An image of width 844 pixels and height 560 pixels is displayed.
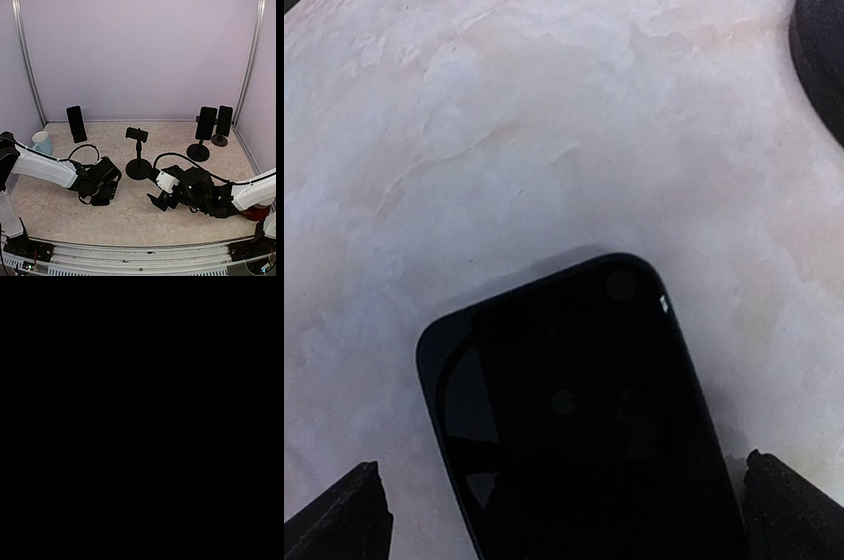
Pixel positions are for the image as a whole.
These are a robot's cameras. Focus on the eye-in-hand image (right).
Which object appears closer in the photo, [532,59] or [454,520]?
[454,520]

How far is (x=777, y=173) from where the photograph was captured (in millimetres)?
110

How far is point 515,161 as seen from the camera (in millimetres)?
130

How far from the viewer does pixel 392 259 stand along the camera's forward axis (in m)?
0.134

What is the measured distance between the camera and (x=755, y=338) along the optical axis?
104mm

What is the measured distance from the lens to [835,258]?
4.01 inches

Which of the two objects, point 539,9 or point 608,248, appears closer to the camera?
point 608,248

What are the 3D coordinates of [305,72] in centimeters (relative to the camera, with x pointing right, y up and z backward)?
(-13.4, 10.8, -17.4)

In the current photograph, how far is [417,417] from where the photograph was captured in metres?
0.121

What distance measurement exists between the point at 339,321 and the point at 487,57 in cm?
11.1

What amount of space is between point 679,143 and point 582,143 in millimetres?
30

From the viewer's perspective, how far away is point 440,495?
0.115 meters

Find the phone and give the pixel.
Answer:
(577, 399)

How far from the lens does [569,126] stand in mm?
128

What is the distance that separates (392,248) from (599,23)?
0.108 metres

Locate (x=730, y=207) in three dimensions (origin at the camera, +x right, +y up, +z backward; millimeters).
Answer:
(46, 20, -112)

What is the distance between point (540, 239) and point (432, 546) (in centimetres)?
10.2

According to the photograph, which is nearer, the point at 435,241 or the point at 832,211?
the point at 832,211
